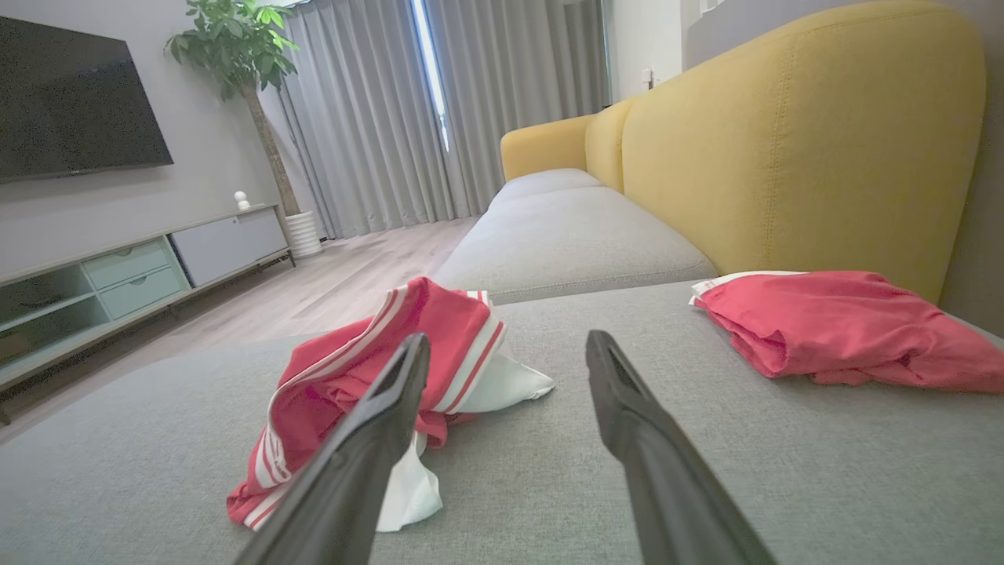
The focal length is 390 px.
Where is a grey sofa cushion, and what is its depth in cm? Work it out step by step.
Location: (566, 242)
Opposite edges: (448, 257), (671, 229)
Size in the image = √((671 − 448)² + (257 − 229)²) = 225 px
Physical size ≈ 50.0 cm
Distance = focal length × physical size / size in the image = 390 × 50.0 / 225 = 86.7 cm
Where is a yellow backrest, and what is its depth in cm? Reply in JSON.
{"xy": [800, 146], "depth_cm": 52.0}
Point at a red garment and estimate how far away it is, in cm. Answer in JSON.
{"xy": [831, 324], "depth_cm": 27.9}
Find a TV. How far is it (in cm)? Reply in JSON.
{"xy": [78, 122], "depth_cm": 186.5}
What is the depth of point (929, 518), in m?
0.175
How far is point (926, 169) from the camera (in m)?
0.504
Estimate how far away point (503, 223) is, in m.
1.132
